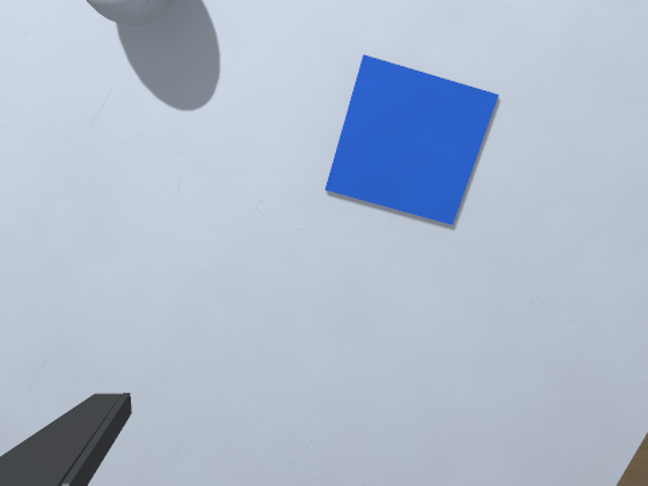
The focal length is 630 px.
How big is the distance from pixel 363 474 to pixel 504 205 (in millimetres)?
177

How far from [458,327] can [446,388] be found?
0.124ft

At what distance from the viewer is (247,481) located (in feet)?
1.221

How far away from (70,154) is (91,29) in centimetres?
6.1

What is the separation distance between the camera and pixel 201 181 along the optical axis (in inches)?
12.49

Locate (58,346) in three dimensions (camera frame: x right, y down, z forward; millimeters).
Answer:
(-145, 57, 347)

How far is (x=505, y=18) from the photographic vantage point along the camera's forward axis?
0.291 meters

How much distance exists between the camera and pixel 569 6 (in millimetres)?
288

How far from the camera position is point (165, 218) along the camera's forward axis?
0.323 m

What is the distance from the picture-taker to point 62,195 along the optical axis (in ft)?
1.052

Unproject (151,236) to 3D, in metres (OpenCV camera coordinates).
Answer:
(-0.089, -0.003, 0.327)

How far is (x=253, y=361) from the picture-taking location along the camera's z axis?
34.8cm

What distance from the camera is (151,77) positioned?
302 mm

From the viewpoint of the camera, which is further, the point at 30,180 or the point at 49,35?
the point at 30,180

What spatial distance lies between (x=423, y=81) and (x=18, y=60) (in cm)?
19.3
